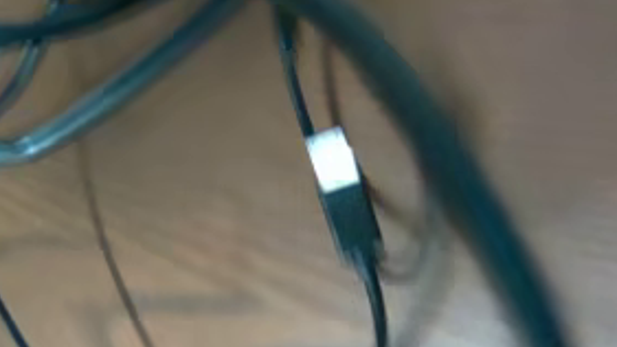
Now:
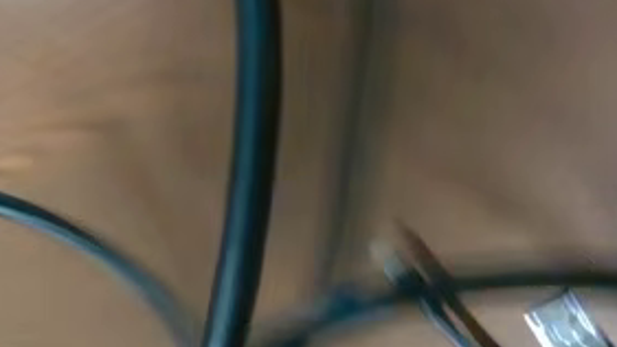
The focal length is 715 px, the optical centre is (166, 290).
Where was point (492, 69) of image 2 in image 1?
out of view
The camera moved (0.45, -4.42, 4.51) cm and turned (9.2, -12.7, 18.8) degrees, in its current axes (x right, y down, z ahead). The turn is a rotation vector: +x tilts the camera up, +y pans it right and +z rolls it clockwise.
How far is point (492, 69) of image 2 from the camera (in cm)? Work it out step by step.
In image 1: out of view, so can't triangulate
Estimated depth ≈ 22.2 cm
